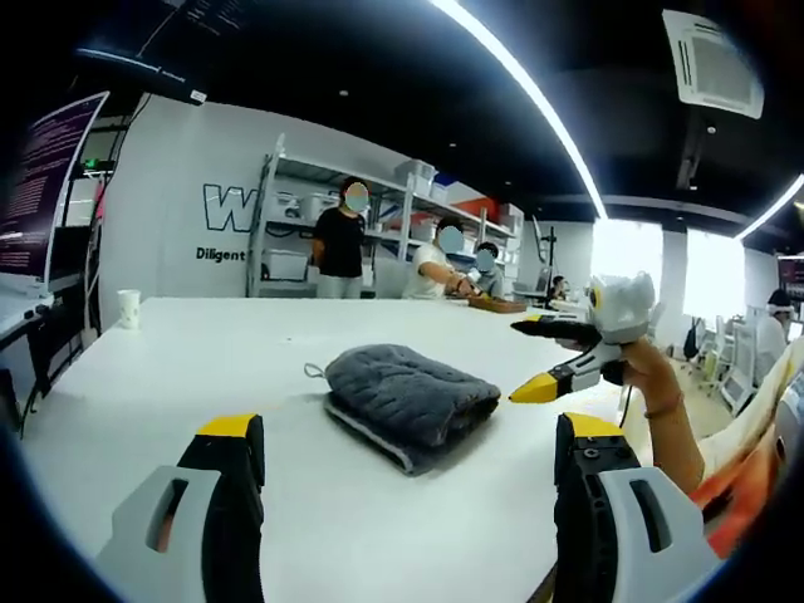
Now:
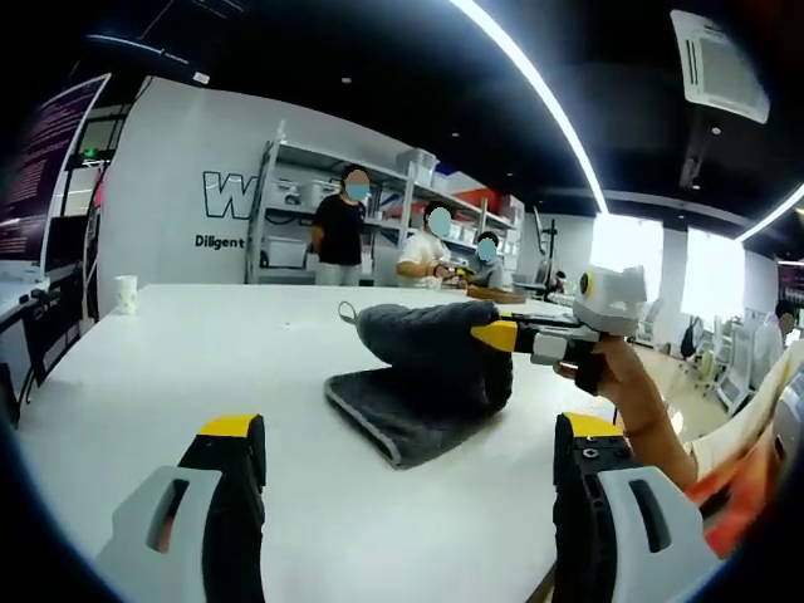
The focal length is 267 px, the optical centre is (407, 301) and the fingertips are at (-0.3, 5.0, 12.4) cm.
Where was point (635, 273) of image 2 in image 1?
[641, 281]
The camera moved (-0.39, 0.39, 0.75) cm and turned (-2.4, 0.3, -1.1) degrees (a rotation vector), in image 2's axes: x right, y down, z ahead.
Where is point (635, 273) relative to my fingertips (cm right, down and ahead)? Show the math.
Same point in image 1: (641, 281)
Lens distortion: too large to triangulate
Depth by eye ≈ 18.7 cm
Right of the camera ≈ 22.1 cm
Down from the camera ≈ -2.7 cm
From the fingertips = (right, down, depth) - fingertips = (22.1, -2.7, 18.7) - (-0.3, 5.0, 12.4) = (22.4, -7.7, 6.3) cm
Is that point where the fingertips would close? no
